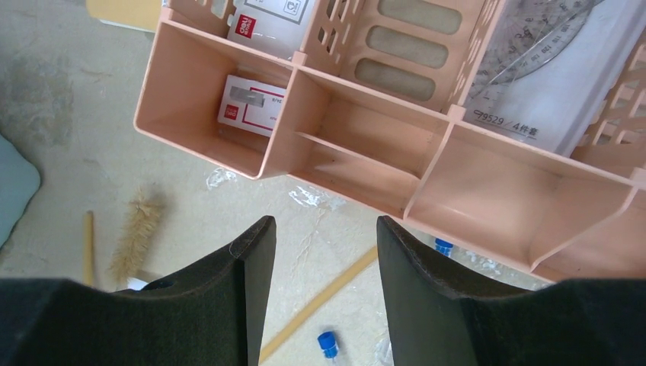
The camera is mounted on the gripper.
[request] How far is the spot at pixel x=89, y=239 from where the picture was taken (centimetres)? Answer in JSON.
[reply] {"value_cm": 31.1}
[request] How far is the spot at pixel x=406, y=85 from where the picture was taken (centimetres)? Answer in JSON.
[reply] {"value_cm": 23.4}
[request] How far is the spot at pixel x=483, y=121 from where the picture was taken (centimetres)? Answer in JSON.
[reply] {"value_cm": 20.5}
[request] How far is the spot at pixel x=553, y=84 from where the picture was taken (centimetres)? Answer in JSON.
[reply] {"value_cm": 18.4}
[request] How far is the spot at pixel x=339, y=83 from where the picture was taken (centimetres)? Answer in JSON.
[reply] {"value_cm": 16.1}
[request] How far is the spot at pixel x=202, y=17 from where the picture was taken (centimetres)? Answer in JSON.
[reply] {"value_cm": 20.0}
